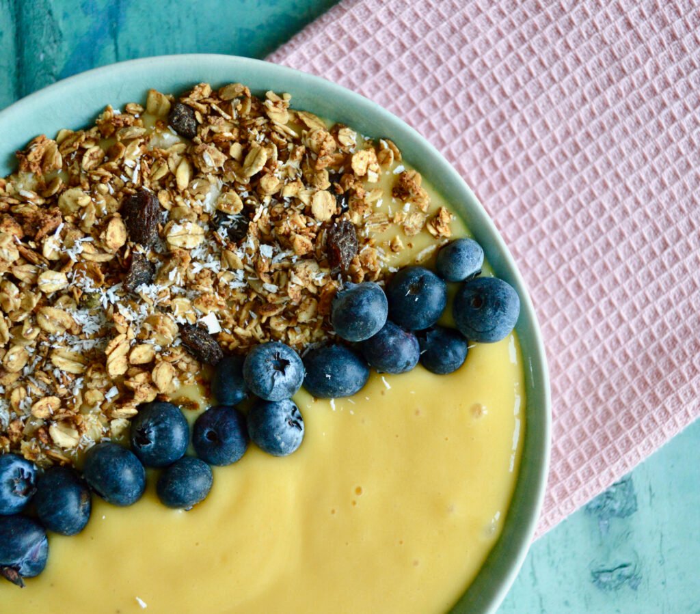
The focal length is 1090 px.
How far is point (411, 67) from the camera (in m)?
0.325
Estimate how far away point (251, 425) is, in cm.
28.0
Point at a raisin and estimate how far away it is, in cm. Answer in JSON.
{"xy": [141, 216], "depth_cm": 27.5}
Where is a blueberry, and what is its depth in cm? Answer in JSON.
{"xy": [158, 434], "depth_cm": 27.5}
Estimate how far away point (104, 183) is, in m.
0.278
